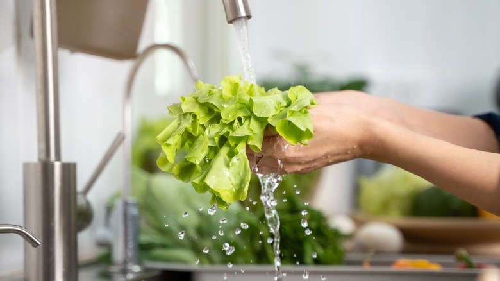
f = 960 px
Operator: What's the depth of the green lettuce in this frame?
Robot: Roughly 98 centimeters.
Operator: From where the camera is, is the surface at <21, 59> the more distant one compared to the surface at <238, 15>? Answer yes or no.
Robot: yes
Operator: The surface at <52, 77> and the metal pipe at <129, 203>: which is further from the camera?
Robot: It's the metal pipe at <129, 203>.
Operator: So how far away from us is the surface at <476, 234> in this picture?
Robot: It's 163 centimeters away.
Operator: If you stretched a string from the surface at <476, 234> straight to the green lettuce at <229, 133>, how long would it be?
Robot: Just about 78 centimeters.
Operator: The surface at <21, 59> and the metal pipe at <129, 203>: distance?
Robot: Roughly 24 centimeters in a straight line.
